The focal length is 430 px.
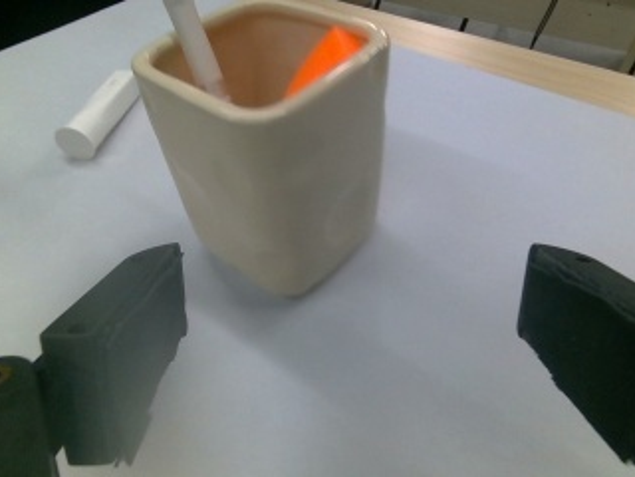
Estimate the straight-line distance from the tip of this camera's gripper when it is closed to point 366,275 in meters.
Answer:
0.11

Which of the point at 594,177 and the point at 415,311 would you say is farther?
the point at 594,177

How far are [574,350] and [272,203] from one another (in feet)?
0.35

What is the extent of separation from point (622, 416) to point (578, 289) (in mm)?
22

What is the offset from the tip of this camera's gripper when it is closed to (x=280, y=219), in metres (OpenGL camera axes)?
(-0.022, 0.016, -0.052)

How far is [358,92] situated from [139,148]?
20.4 cm

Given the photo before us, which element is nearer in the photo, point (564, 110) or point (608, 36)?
point (564, 110)

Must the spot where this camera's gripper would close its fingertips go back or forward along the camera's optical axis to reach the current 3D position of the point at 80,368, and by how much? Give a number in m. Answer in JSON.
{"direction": "back", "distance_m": 0.051}

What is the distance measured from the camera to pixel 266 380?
0.19m

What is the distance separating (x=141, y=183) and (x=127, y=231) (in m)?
0.04

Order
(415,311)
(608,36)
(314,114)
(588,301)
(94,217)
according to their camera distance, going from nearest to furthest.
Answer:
(588,301) → (314,114) → (415,311) → (94,217) → (608,36)

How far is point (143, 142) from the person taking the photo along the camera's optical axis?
307 millimetres

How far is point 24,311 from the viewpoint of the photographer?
21.6cm

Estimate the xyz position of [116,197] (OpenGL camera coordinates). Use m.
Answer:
(-0.127, 0.026, -0.269)

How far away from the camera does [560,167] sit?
26.9 cm

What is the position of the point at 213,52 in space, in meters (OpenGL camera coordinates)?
(-0.043, 0.077, -0.176)

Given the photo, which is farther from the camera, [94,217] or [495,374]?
[94,217]

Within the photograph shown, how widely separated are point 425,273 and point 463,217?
4.7cm

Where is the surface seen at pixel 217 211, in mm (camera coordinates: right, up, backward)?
(-43, 11, -183)

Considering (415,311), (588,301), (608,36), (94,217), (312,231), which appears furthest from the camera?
(608,36)

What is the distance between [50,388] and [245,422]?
0.13 m

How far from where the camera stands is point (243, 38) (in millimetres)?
199

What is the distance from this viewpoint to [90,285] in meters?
0.23

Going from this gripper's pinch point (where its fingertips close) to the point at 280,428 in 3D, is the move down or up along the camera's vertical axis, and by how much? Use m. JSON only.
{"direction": "down", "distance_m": 0.068}

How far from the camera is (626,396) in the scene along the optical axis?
0.07 m

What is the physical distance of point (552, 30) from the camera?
1266mm

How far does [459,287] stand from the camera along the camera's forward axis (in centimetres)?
21.4
